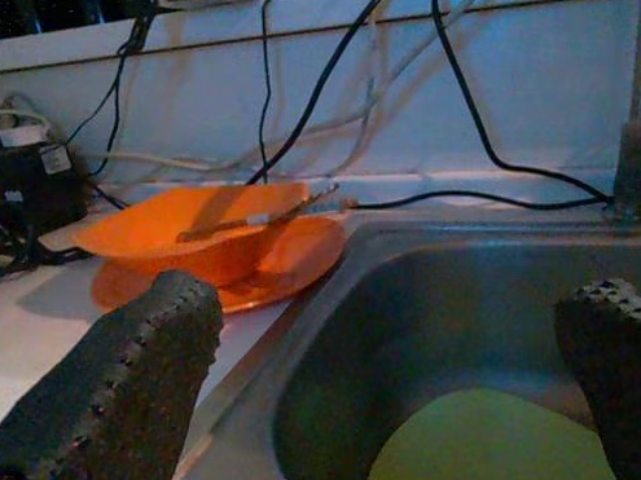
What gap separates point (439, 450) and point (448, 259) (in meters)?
0.173

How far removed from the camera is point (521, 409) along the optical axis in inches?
18.59

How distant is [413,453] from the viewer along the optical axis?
0.446 meters

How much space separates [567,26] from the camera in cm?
46.2

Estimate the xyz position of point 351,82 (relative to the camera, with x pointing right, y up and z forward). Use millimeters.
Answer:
(34, 167, 553)

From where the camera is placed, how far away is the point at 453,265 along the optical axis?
487mm

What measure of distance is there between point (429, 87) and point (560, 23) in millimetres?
133

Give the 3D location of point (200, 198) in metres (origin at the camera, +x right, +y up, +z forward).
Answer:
(-0.121, 0.042, 0.539)

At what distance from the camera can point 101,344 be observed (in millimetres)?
72

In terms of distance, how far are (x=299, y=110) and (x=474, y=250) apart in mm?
250

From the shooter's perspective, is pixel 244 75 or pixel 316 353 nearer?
pixel 316 353

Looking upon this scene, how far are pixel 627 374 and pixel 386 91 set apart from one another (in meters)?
0.504

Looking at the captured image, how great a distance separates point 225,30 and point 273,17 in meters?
0.060

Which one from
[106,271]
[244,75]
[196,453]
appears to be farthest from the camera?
[244,75]

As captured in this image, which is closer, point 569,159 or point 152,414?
point 152,414

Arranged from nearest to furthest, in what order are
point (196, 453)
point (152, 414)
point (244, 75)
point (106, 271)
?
point (152, 414) → point (196, 453) → point (106, 271) → point (244, 75)

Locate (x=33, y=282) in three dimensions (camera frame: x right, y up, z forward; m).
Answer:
(-0.283, -0.043, 0.530)

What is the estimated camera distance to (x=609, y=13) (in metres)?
0.446

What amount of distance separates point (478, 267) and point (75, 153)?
1.875ft

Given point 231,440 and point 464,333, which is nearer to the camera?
point 231,440

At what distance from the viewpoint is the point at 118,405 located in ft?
0.212

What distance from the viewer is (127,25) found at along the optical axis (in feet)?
2.060

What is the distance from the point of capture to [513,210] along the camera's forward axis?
1.746 ft
